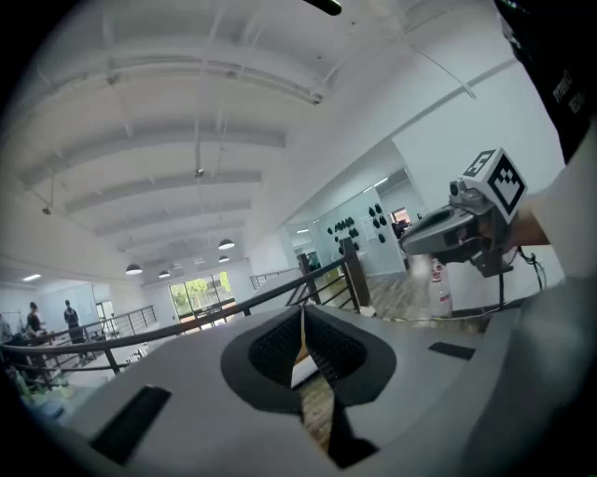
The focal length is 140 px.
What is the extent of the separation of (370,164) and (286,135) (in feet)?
6.221

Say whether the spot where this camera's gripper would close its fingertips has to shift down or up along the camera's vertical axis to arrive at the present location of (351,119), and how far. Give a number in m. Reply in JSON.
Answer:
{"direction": "up", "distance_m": 1.688}

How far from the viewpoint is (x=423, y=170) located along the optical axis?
44.67 inches

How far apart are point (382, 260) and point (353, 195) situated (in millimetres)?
2016

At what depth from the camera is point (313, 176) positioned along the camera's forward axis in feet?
7.912

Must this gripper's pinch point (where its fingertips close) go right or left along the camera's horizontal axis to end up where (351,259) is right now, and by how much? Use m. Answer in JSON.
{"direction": "right", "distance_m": 0.774}

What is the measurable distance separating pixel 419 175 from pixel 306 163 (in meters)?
1.884

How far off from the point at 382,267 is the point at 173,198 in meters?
6.248

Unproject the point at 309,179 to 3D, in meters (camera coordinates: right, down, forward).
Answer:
(0.159, -1.102, 2.528)

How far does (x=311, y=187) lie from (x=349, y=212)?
81.51 inches

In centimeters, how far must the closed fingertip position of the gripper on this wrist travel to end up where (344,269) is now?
201.1

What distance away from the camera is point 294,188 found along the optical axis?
9.626 feet

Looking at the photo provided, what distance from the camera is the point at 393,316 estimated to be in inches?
65.23

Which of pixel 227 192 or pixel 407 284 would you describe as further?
pixel 227 192

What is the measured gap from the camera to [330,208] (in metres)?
4.514

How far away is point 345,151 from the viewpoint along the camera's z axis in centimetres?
178.3

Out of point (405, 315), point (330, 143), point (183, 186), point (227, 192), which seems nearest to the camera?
point (405, 315)

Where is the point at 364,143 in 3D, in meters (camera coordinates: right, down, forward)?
(0.817, -1.225, 1.522)

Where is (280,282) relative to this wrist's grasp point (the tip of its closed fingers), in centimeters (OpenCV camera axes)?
(-45.9, 94.3, 289.2)

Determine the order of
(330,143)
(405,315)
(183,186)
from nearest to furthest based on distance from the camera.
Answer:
1. (405,315)
2. (330,143)
3. (183,186)

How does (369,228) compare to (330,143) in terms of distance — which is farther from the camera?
(369,228)

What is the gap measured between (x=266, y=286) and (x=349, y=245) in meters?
1.865

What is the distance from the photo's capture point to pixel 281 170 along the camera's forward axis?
3.130m

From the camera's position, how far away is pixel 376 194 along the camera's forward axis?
336.7cm

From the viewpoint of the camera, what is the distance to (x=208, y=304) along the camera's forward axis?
19.447 feet

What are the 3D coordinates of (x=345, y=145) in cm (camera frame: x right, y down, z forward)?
(64.1, -132.0, 175.4)
